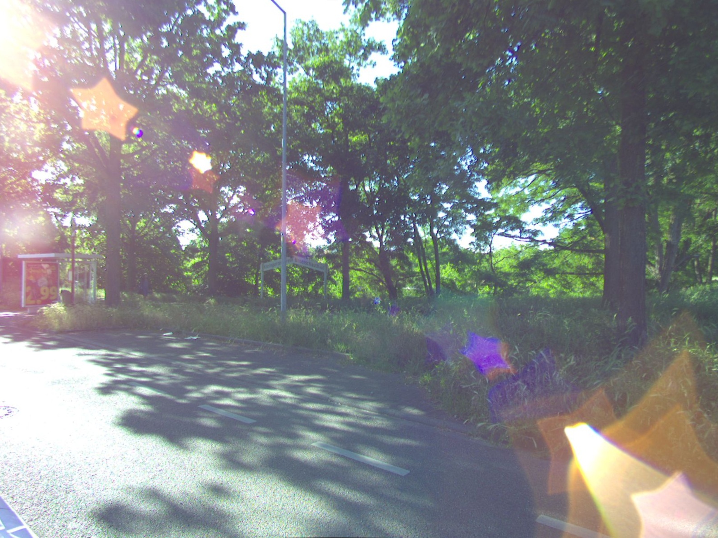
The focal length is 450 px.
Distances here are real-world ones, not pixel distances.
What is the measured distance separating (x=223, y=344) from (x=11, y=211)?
67.4 feet

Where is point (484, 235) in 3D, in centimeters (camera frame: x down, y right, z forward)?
(-152, 582, 2112)

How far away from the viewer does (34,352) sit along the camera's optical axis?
9095 millimetres

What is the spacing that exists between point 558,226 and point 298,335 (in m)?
19.4

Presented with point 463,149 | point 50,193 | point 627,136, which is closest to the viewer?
point 463,149

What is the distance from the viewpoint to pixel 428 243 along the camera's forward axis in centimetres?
2546

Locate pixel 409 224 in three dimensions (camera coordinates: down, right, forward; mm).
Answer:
(-1500, 1739, 15744)

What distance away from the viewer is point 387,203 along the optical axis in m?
16.5

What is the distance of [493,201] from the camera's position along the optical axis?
2486 cm

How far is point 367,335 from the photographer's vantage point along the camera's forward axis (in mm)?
8164

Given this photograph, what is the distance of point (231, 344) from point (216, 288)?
16.3 metres

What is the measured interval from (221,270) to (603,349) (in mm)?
22379

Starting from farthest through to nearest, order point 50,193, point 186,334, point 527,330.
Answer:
1. point 50,193
2. point 186,334
3. point 527,330

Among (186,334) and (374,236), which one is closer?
(186,334)

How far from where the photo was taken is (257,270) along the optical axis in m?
29.9

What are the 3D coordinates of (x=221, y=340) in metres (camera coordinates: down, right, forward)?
(1.65, -3.27, 10.46)

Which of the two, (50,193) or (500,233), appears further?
(50,193)

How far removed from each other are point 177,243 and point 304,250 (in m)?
11.4

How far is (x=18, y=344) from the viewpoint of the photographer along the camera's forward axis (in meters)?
10.2

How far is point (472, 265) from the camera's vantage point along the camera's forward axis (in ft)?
83.5

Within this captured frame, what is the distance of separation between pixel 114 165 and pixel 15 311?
10786 mm

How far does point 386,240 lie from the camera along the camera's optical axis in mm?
23795

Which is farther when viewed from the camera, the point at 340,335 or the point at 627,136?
the point at 340,335
